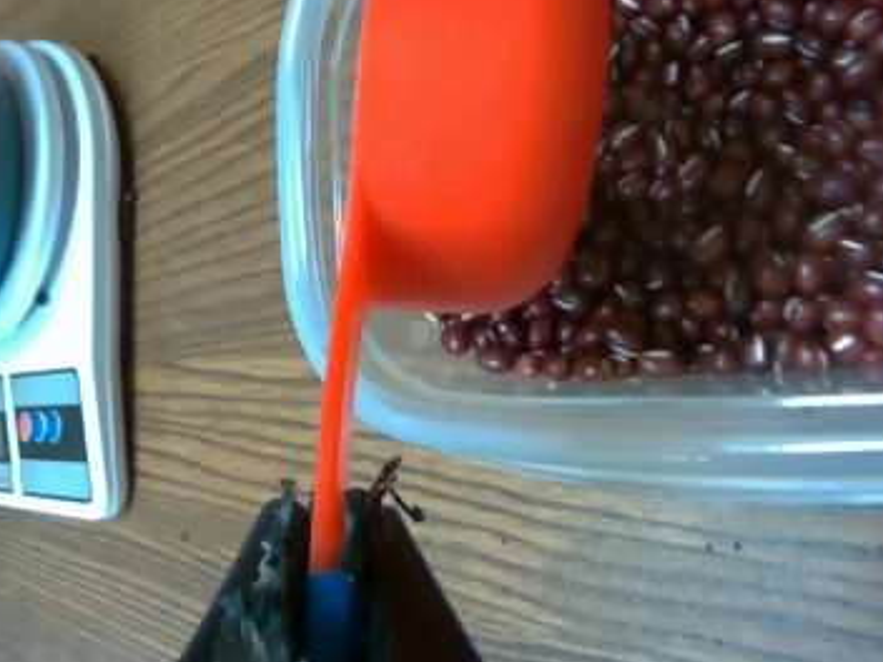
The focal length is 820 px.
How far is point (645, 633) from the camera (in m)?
0.183
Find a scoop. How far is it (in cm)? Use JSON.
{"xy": [487, 26], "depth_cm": 9.5}
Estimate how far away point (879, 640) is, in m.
0.152
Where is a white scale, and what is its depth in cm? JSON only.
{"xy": [36, 354], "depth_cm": 35.8}
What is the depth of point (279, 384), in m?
0.277
